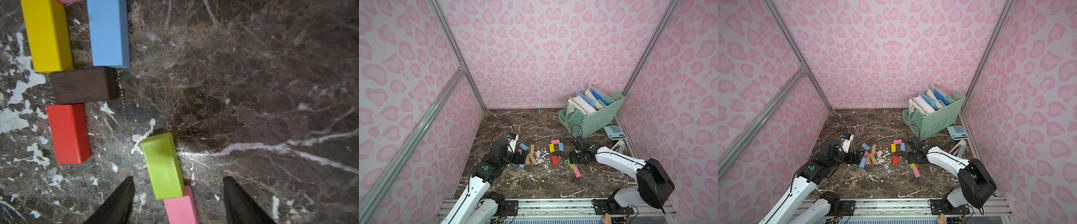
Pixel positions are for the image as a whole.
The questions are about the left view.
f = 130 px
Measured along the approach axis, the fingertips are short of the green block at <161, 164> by 3 cm.
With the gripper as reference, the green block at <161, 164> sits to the left.
